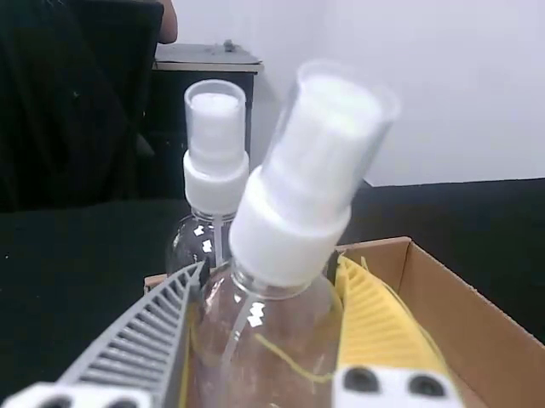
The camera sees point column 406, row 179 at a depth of 112.2cm.
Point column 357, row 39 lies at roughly 132.5cm from the camera.
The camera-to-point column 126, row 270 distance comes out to 28.5cm.
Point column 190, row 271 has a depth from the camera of 11.6cm.
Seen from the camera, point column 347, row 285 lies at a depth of 11.0cm.
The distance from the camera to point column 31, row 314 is 24.1cm.
